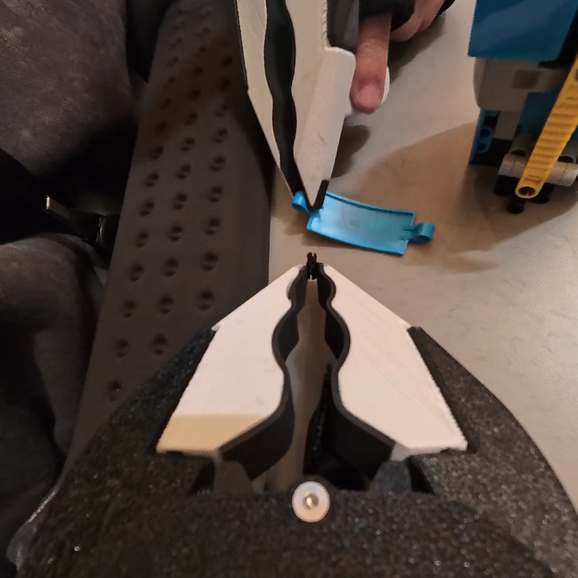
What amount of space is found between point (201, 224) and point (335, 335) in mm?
114

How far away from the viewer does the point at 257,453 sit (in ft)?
0.227

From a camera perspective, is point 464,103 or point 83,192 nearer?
point 464,103

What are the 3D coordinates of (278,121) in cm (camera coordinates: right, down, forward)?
(-0.4, -8.2, 16.0)

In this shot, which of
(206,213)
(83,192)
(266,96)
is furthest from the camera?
(83,192)

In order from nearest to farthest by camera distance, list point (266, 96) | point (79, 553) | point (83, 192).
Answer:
point (79, 553), point (266, 96), point (83, 192)

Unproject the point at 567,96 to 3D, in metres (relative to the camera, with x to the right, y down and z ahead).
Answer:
(0.077, -0.053, 0.083)

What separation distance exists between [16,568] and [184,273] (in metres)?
0.185

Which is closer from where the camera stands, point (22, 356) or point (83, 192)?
point (22, 356)

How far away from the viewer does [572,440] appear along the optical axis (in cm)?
10.6

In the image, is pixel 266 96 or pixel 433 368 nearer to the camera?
pixel 433 368

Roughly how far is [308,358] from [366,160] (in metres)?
0.118

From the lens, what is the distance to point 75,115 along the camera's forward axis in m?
0.207

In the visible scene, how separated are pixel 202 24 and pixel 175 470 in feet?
1.004

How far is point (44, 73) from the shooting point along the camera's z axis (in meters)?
0.194

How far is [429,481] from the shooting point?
55mm

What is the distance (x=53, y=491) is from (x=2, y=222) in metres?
0.148

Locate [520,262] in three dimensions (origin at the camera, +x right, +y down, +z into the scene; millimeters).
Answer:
(105, -11, 134)

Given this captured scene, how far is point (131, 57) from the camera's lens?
27.1 centimetres

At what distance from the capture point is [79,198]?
9.02 inches

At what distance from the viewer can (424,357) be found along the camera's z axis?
0.081 m

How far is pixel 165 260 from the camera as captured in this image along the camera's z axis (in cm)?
18.3

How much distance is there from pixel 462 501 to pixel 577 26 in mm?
123
